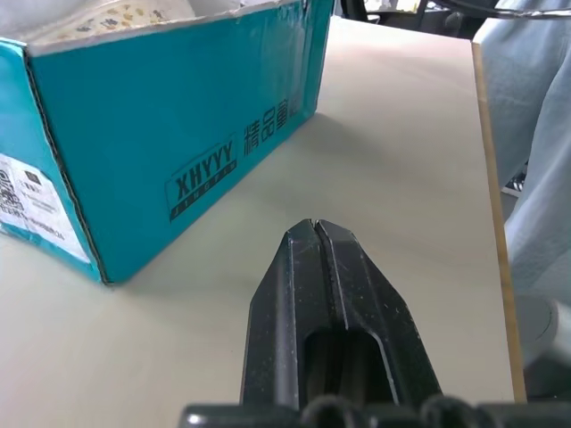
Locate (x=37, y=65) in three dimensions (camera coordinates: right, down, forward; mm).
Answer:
(-65, -39, 92)

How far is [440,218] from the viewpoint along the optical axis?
193mm

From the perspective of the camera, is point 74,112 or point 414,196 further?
point 414,196

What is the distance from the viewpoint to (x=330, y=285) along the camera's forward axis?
0.217 ft

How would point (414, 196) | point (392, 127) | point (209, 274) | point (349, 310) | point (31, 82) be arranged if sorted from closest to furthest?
point (349, 310) < point (31, 82) < point (209, 274) < point (414, 196) < point (392, 127)

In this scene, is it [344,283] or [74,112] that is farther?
[74,112]

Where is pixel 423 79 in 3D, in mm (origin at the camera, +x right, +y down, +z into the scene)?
(147, -145, 376)

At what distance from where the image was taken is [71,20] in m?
0.206

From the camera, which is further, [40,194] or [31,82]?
[40,194]

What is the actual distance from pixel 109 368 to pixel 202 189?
9.1 centimetres

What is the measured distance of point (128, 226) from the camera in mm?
140

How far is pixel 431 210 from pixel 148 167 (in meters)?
0.148

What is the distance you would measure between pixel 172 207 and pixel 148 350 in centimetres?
6.4

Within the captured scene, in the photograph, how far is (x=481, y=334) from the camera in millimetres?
137

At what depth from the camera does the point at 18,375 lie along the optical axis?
11.0 cm

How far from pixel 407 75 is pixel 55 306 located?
0.385m

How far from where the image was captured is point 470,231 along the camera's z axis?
0.607ft

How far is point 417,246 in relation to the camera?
0.571 ft

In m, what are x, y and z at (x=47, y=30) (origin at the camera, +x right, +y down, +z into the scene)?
(-0.136, -0.106, 0.201)

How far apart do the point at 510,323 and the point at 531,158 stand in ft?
2.039

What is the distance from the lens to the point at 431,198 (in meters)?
0.206

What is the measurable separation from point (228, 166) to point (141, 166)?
2.54 inches

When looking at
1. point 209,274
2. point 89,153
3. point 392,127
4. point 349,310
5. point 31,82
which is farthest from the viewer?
point 392,127
